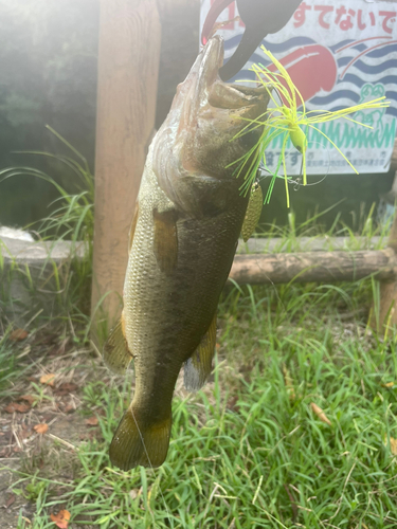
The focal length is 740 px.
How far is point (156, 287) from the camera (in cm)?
64.4
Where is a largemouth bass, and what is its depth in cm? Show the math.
Pixel: (180, 253)
Opposite edges: (136, 466), (221, 40)
Size in pixels = sqrt((221 - 136)^2 + (466 - 40)^2) = 434 px
Actual size ≈ 36.5 cm
Distance from the camera = focal length * actual size / size in pixels = 740 * 36.5 / 434 = 62.2 cm
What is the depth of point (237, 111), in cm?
58.6
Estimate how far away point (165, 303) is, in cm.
64.6
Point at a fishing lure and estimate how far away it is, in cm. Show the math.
Pixel: (288, 124)
Opposite edges: (241, 192), (383, 96)
Size in pixels = sqrt((383 - 241)^2 + (192 - 96)^2) = 171 px
Actual size ≈ 13.4 cm
Distance from the camera = focal length * actual size / size in pixels = 740 * 13.4 / 171 = 58.0 cm
